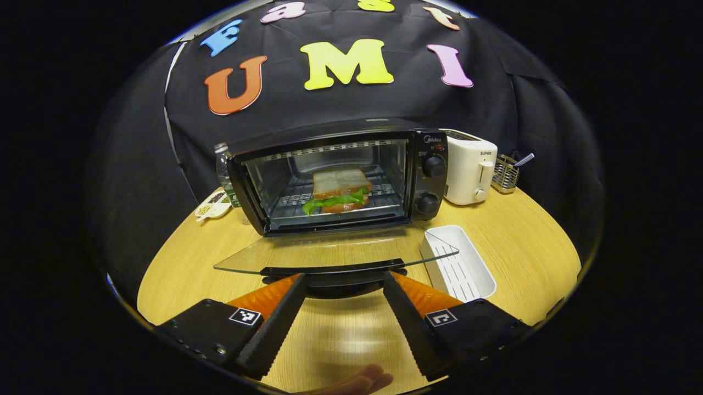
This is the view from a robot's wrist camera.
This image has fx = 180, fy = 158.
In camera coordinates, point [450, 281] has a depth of 19.2 cm.
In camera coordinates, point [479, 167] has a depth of 27.0 cm.
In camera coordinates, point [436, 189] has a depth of 25.3 cm.
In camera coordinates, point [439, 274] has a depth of 17.6 cm.
